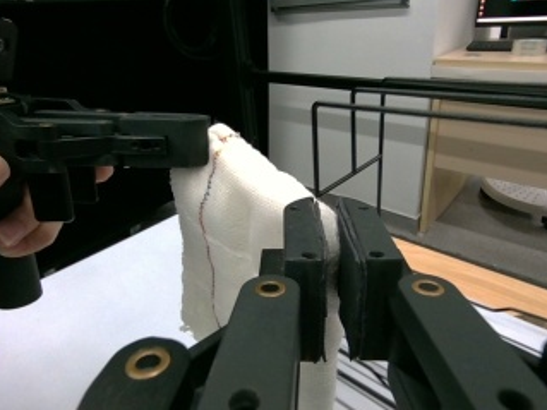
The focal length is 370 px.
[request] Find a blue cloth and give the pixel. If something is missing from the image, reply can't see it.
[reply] can't see it
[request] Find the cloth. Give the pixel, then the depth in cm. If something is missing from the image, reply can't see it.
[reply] x=225, y=222, 18 centimeters
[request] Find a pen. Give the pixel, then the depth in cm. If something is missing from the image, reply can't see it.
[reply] can't see it
